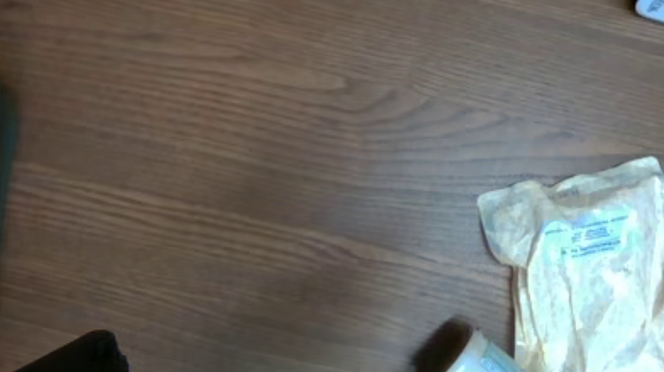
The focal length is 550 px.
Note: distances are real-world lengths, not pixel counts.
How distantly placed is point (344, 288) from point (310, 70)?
173mm

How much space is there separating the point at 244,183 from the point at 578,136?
26.9 centimetres

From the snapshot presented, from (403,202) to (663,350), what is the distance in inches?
8.89

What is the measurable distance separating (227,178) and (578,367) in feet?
0.99

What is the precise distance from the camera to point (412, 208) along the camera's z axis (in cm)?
42.8

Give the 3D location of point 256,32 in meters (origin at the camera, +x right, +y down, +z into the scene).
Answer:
(-0.058, -0.122, 0.447)

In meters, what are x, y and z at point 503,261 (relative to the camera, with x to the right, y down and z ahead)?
(0.133, 0.058, 0.413)

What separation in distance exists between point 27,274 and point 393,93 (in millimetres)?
307

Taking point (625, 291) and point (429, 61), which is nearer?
point (625, 291)

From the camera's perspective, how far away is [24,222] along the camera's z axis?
44.9 centimetres

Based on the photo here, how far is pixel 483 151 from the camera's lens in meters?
0.43

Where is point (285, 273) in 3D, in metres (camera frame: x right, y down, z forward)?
(-0.034, 0.066, 0.432)

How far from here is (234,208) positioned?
1.438ft

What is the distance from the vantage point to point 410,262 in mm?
426

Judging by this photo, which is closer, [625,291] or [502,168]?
[625,291]

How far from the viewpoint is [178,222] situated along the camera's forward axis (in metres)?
0.44

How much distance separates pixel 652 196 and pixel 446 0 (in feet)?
0.74

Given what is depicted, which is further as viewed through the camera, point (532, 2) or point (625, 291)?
point (532, 2)

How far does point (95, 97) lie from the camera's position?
0.45 metres

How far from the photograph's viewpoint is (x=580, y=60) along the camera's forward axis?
1.403ft

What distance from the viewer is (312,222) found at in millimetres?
433
